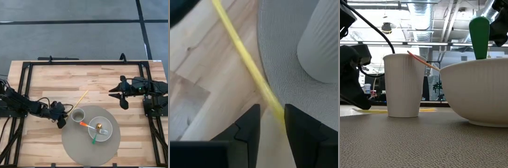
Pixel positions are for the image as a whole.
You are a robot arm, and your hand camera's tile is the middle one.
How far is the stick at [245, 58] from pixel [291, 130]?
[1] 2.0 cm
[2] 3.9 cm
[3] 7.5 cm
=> [3]
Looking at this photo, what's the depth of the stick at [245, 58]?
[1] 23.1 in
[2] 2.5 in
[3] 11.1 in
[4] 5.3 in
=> [4]
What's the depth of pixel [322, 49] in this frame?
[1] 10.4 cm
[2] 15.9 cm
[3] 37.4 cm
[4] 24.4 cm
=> [1]
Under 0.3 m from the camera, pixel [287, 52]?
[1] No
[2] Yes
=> [2]
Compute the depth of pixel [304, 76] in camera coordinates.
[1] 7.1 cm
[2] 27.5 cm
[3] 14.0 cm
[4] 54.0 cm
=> [3]
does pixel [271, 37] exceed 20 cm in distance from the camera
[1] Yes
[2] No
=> [2]
